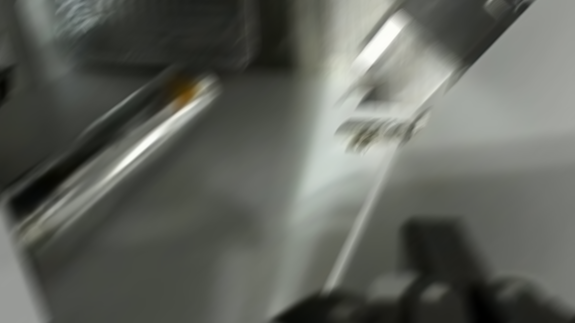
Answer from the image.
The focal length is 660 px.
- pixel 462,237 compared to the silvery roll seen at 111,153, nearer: pixel 462,237
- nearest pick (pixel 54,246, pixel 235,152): pixel 54,246
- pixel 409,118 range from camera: 30.4 in
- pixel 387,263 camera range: 21.4 in
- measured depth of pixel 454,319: 4.5 in
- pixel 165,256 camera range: 22.5 in
